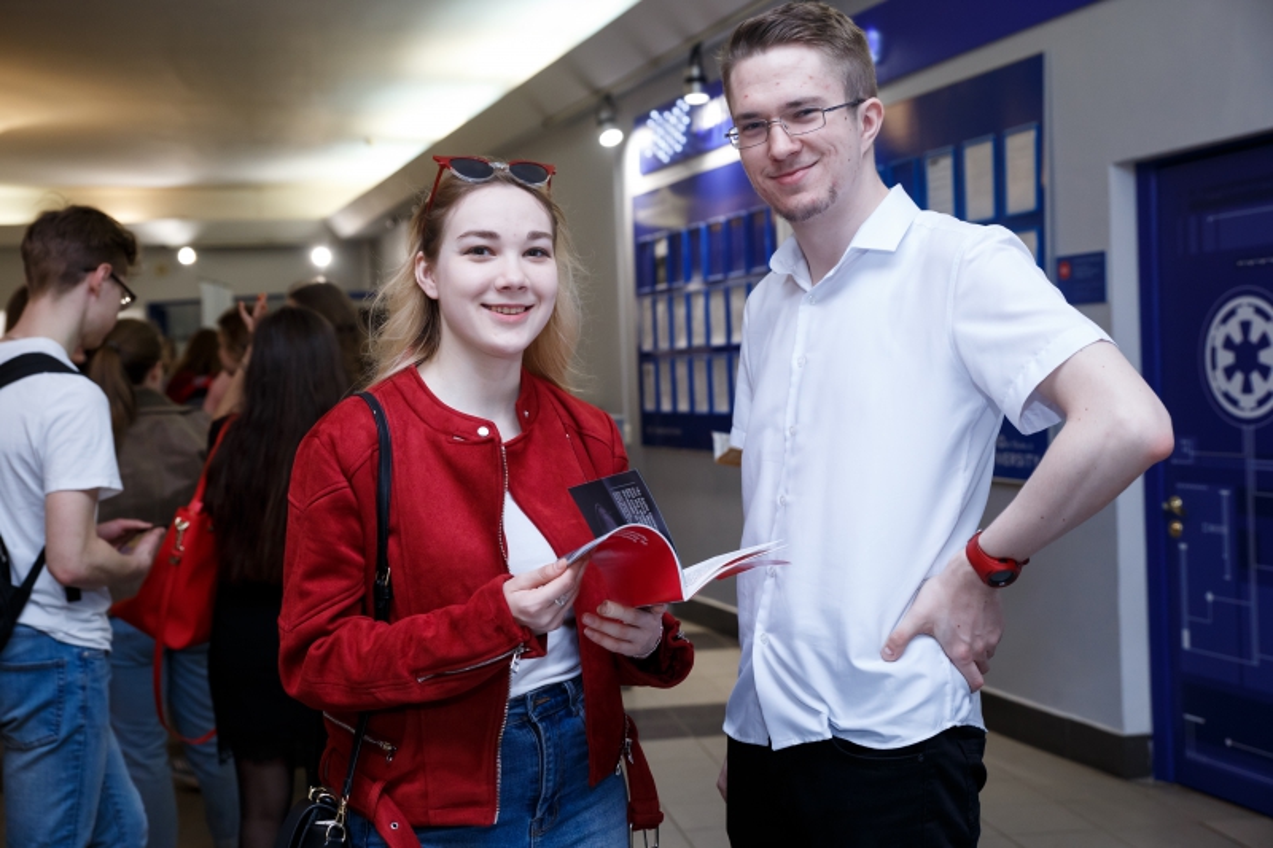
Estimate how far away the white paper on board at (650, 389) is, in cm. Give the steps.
Endpoints: (649, 361), (649, 412)
Actual size ~ 35.5 cm
Size in the image = 412 - 361 = 51 px
Focal length ~ 1190 px
Depth = focal length * actual size / size in the image = 1190 * 35.5 / 51 = 828.3 cm
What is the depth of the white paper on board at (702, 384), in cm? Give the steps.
Endpoints: (700, 355), (702, 413)
Actual size ~ 37.2 cm
Size in the image = sqrt((702 - 700)**2 + (413 - 355)**2) = 58 px
Depth = focal length * actual size / size in the image = 1190 * 37.2 / 58 = 763.2 cm
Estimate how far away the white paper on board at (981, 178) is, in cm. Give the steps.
Endpoints: (978, 139), (980, 221)
Actual size ~ 35.3 cm
Size in the image = sqrt((980 - 978)**2 + (221 - 139)**2) = 82 px
Depth = focal length * actual size / size in the image = 1190 * 35.3 / 82 = 512.3 cm
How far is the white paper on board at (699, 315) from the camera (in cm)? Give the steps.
Endpoints: (697, 291), (698, 346)
Actual size ~ 35.3 cm
Size in the image = sqrt((698 - 697)**2 + (346 - 291)**2) = 55 px
Depth = focal length * actual size / size in the image = 1190 * 35.3 / 55 = 763.8 cm
